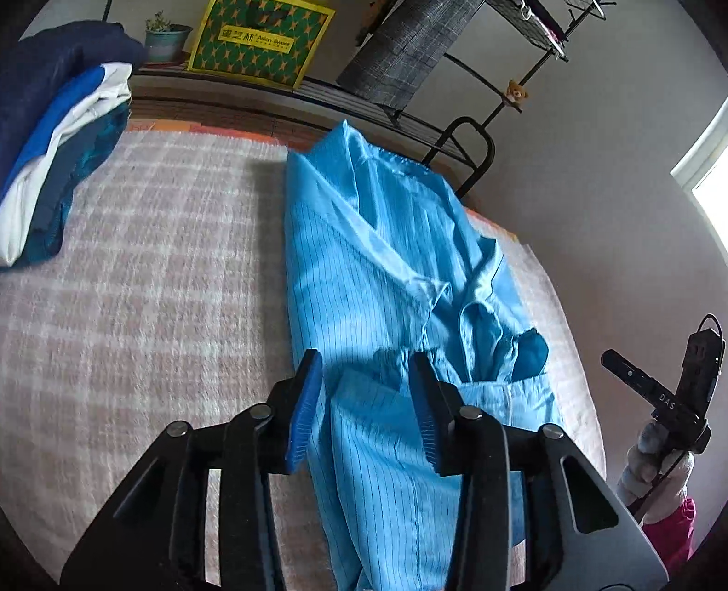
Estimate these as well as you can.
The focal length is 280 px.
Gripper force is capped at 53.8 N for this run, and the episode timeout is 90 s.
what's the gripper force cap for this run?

The gripper force cap is 53.8 N.

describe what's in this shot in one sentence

A wrist-view shot of black gripper jaws over a light blue striped garment on a plaid surface, with a stack of clothes at the left, a rack and a green patterned bag at the back, and a gloved hand holding a black device at the right.

In the actual world, the spot at pixel column 404, row 150 is how far from the blue garment at column 363, row 281? Use mm. Number only.

1212

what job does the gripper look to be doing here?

It looks like it's folding a garment.

farther from camera: the spot at pixel column 449, row 300 than the blue garment at column 363, row 281? Return a boolean.

true

